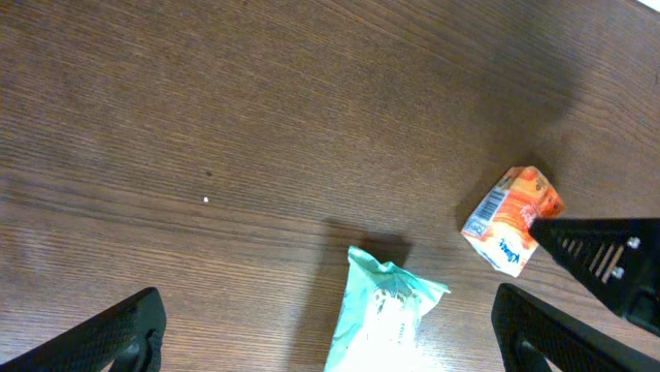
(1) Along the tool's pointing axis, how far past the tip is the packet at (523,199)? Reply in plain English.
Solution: 15.8 centimetres in the pointing direction.
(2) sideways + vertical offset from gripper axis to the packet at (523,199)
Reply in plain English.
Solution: It's 15.0 centimetres to the right and 5.1 centimetres down.
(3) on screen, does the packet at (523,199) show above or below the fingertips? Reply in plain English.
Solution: In the image, the packet at (523,199) is above the fingertips.
